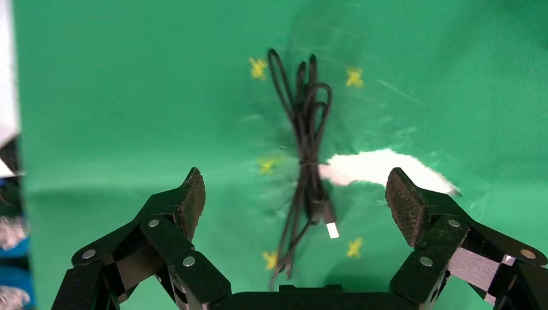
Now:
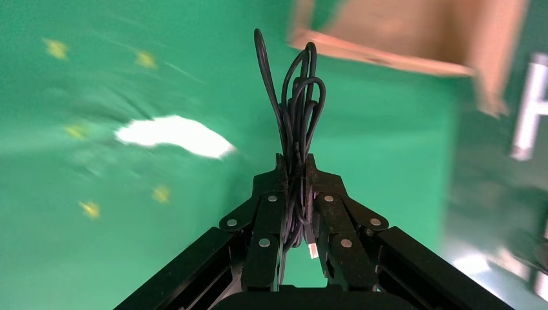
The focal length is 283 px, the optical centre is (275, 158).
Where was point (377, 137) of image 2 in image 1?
out of view
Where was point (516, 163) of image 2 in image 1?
out of view
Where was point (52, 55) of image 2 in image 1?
[252, 75]
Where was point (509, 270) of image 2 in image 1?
out of view
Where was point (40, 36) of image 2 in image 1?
[245, 55]
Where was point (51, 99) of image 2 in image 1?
[247, 127]
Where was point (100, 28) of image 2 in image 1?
[308, 42]
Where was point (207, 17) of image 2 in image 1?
[437, 20]
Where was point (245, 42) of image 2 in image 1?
[484, 51]
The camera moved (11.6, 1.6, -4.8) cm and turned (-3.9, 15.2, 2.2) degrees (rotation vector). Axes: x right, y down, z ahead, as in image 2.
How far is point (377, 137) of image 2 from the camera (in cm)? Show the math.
Match in image 1: out of view, so can't triangulate
Depth ≈ 32.3 cm
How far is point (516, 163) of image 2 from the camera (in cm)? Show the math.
Match in image 1: out of view, so can't triangulate
Depth ≈ 38.7 cm
